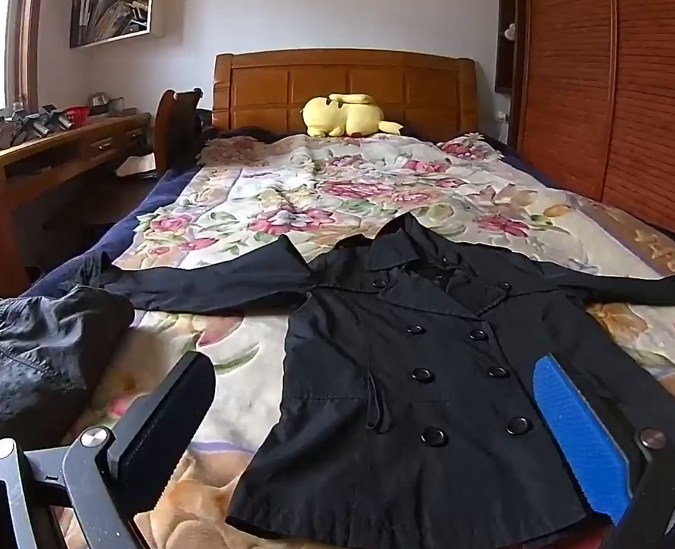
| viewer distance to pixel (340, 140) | 1.59 meters |
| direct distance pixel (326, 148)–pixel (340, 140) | 0.10 meters |
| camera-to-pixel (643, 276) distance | 0.57 meters |
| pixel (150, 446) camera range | 0.08 meters |
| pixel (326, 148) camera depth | 1.54 meters |
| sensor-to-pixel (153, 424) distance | 0.08 meters |
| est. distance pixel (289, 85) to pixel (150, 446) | 1.95 meters |
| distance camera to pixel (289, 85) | 1.75 meters |
